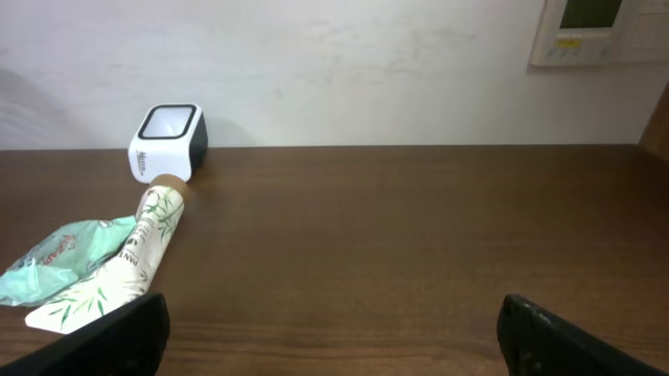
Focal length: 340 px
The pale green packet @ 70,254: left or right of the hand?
left
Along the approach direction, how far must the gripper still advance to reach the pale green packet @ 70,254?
18.6 cm
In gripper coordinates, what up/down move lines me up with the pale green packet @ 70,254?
down by 11.7 cm
